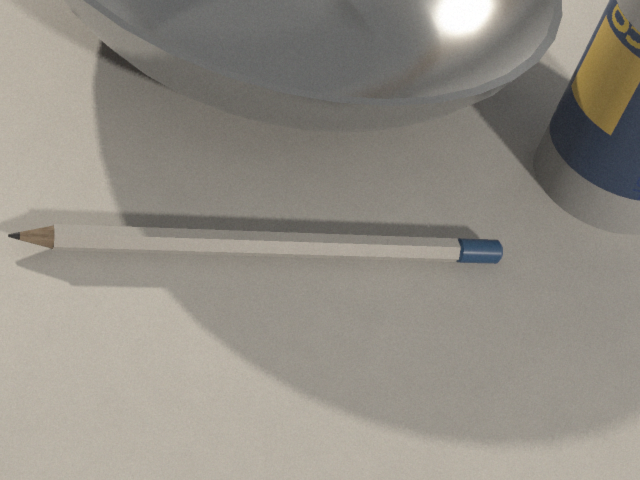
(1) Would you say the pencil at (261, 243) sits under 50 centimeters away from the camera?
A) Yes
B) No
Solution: A
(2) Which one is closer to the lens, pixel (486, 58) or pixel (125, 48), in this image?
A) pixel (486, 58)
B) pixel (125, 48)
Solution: B
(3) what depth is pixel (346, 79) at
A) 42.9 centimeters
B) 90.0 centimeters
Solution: A
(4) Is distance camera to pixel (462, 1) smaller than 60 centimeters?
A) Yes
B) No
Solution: A
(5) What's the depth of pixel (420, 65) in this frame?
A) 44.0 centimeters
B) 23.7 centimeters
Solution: A
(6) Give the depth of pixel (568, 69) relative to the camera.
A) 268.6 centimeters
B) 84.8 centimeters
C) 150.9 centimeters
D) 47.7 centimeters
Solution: D
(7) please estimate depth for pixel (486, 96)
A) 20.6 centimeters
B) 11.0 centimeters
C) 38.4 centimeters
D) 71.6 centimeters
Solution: C
